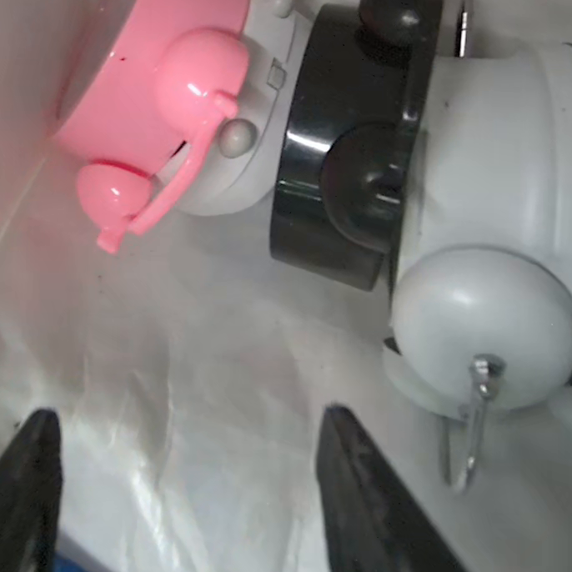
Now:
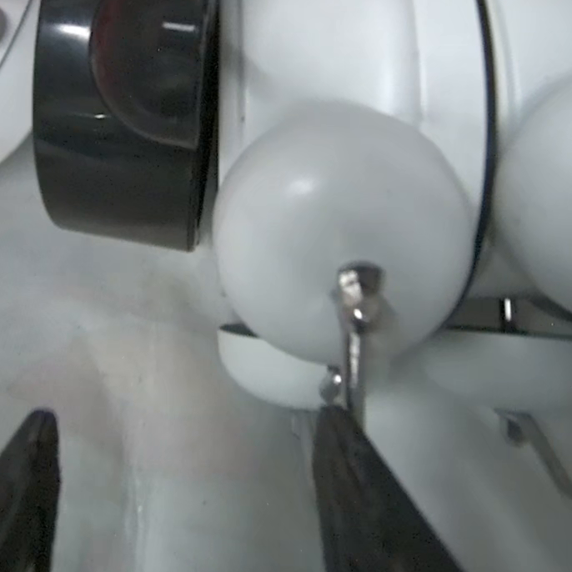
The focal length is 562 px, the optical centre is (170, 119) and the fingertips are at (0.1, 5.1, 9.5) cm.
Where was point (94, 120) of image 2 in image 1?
[312, 202]
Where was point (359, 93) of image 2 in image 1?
[508, 227]
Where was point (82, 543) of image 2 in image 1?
[284, 469]
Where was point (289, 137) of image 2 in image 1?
[451, 267]
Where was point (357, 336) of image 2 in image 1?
[481, 400]
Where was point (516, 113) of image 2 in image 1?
out of view
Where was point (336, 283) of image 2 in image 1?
[472, 364]
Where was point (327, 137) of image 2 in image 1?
[477, 272]
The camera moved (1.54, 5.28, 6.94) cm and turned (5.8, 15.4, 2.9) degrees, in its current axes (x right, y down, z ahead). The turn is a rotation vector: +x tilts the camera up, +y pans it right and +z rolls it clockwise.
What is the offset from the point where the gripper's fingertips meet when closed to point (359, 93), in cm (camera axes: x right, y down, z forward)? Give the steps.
Match in image 1: (508, 227)
Lens distortion: small
With the camera's turn undone = (508, 227) rotated by (-5.8, -15.4, -2.9) degrees = (338, 260)
Shift in y = 260 − 93 = 167 px
Pixels from centre = 260 − 119 = 141 px
Depth = (focal length × move down − pixels from centre × move ahead) ÷ shift = (562 × 5.28 − 141 × 6.94) ÷ 167 = (2967.36 − 978.54) ÷ 167 = 1988.82 ÷ 167 = 11.9 cm
Right of the camera = (x − centre x) × depth ÷ focal length = (359 − 170) × 11.9 ÷ 562 = 4.0 cm
Down from the camera = (y − centre y) × depth ÷ focal length = (93 − 119) × 11.9 ÷ 562 = -0.6 cm
From the fingertips = (right, down, depth) − fingertips = (4.0, -0.6, 11.9) − (0.1, 5.1, 9.5) = (3.9, -5.7, 2.4) cm
Between the fingers? no
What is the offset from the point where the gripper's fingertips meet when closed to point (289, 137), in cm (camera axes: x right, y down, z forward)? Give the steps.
Match in image 1: (451, 267)
Lens distortion: small
With the camera's turn undone = (451, 267) rotated by (-5.8, -15.4, -2.9) degrees = (294, 303)
Shift in y = 303 − 137 = 166 px
Pixels from centre = 303 − 119 = 184 px
Depth = (focal length × move down − pixels from centre × move ahead) ÷ shift = (562 × 5.28 − 184 × 6.94) ÷ 166 = (2967.36 − 1276.96) ÷ 166 = 1690.4 ÷ 166 = 10.2 cm
Right of the camera = (x − centre x) × depth ÷ focal length = (289 − 170) × 10.2 ÷ 562 = 2.2 cm
Down from the camera = (y − centre y) × depth ÷ focal length = (137 − 119) × 10.2 ÷ 562 = 0.3 cm
From the fingertips = (right, down, depth) − fingertips = (2.2, 0.3, 10.2) − (0.1, 5.1, 9.5) = (2.1, -4.8, 0.7) cm
Between the fingers? no
